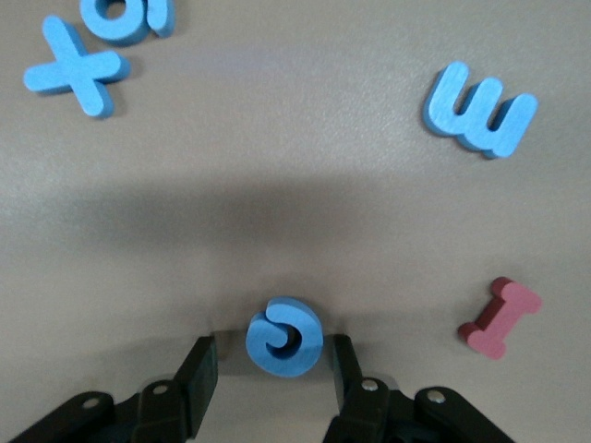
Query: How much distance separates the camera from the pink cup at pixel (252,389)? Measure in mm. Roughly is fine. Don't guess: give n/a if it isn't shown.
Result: n/a
Query: curled blue letter visible?
Result: yes
